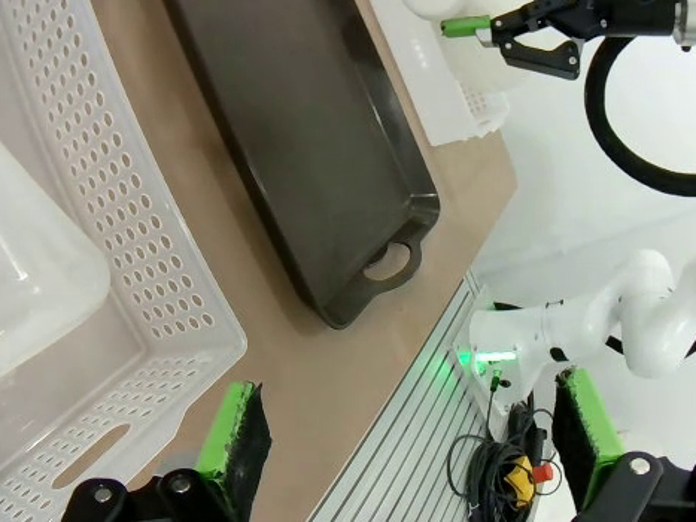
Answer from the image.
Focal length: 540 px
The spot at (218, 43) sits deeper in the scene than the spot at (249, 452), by 12.1 in.
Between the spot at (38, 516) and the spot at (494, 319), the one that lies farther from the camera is the spot at (494, 319).
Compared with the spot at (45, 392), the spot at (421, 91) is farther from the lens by 17.5 in.
